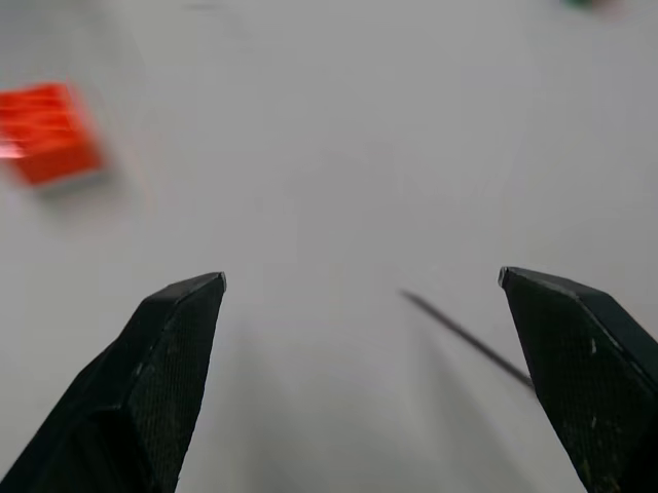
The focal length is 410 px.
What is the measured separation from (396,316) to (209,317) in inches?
4.15

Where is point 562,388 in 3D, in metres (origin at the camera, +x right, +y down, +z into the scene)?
(0.045, 0.027, 0.075)

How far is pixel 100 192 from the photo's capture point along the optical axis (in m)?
0.180

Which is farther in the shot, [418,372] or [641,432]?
[418,372]

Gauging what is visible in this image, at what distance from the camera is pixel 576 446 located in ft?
0.235

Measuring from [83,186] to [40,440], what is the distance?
0.499 feet

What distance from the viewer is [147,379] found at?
6.2 cm

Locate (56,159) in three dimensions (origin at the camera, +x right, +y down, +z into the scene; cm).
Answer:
(-11.1, -3.6, 16.6)

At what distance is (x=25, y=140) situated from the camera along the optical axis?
0.159 metres

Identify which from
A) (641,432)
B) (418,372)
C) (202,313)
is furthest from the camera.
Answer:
(418,372)

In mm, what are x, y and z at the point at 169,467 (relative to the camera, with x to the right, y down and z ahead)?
(-26, 37, 68)

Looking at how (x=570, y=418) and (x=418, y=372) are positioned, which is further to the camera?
(x=418, y=372)

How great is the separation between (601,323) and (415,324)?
4.53 inches

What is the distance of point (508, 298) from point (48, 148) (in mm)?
175

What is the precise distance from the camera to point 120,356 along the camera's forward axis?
63 mm

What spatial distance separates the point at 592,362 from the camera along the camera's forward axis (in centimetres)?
6.7

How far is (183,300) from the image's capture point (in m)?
0.077

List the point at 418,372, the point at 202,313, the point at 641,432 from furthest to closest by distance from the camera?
the point at 418,372
the point at 202,313
the point at 641,432

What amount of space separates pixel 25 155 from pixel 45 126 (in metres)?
0.015

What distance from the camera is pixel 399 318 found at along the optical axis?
0.179m

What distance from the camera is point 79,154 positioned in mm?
171
